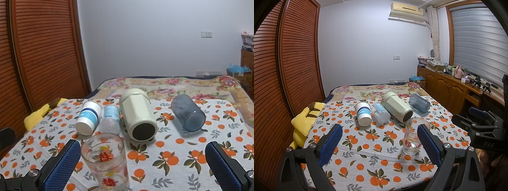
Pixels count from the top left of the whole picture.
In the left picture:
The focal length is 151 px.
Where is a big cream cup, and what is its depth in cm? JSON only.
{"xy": [138, 118], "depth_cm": 33.0}
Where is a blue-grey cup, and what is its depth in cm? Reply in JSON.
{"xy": [187, 113], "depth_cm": 35.6}
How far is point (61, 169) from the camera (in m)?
0.075
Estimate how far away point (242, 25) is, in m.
1.744
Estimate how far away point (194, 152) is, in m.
0.305
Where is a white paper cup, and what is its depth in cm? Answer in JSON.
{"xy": [88, 118], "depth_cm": 38.2}
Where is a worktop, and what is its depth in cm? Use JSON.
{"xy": [171, 180], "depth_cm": 24.6}
